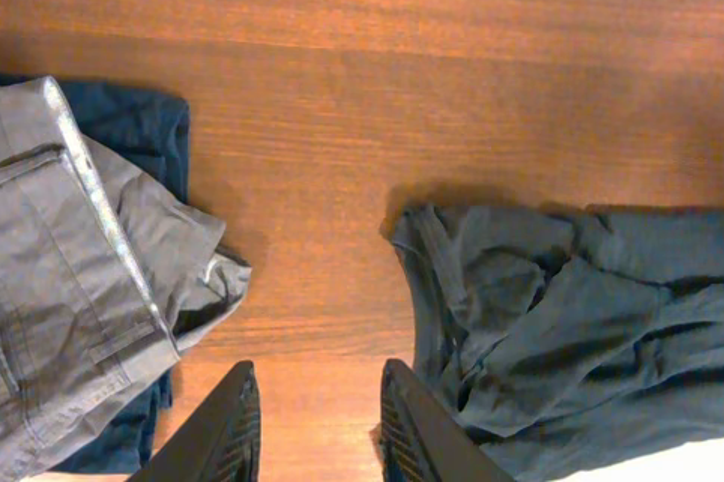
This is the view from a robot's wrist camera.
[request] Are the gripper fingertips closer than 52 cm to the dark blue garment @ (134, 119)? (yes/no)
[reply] Yes.
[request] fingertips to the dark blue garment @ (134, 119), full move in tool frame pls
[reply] 15.7 cm left, 3.5 cm down, 32.3 cm forward.
